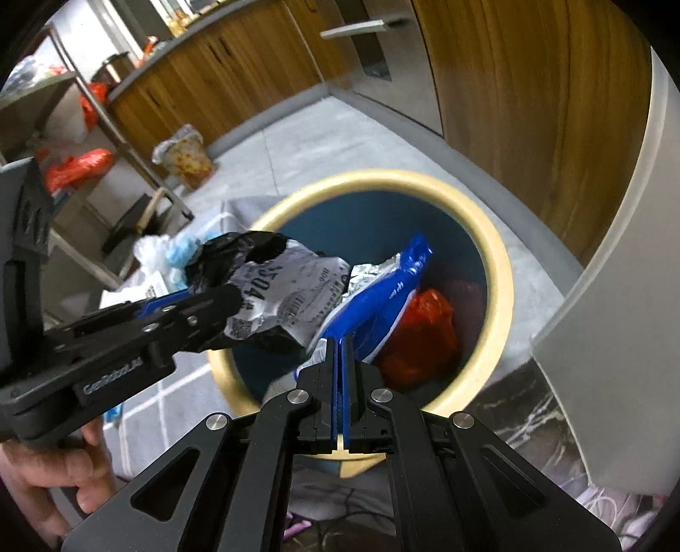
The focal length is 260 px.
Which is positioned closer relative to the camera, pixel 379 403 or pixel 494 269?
pixel 379 403

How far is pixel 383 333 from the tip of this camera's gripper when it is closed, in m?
0.04

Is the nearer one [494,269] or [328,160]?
[494,269]

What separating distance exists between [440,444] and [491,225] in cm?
16.4

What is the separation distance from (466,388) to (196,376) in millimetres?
253

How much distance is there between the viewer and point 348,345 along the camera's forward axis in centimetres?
11.2

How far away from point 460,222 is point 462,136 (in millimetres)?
359

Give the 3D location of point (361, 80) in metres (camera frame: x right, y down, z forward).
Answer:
(0.070, -0.697, 0.712)

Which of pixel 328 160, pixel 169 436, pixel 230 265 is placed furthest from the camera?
pixel 328 160

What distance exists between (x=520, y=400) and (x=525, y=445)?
7.4 centimetres

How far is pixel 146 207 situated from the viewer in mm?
723

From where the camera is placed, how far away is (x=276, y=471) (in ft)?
0.16

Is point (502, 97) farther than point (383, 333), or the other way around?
point (502, 97)

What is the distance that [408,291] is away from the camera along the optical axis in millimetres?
165

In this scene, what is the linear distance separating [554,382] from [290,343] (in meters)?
0.38

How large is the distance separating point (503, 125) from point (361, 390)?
0.43 m

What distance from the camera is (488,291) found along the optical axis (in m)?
0.16

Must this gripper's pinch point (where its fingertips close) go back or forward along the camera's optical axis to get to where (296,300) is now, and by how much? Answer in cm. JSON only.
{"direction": "forward", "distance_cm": 4.0}

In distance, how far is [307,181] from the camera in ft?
2.57

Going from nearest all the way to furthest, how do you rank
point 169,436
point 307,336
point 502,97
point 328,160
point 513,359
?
point 307,336, point 169,436, point 502,97, point 513,359, point 328,160

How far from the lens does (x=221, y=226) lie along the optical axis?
36.4 centimetres

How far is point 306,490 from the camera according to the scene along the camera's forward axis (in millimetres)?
318

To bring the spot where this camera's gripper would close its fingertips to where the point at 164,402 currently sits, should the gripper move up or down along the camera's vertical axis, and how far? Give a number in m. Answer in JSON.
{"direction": "down", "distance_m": 0.107}

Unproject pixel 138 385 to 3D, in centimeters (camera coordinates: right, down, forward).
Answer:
(-6.7, 3.5, 6.2)

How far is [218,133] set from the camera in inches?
46.78

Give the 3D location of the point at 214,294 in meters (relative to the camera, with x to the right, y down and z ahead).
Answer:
(-0.069, 0.008, 0.130)

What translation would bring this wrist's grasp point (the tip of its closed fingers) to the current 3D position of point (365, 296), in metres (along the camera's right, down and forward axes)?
(0.013, -0.028, 0.017)
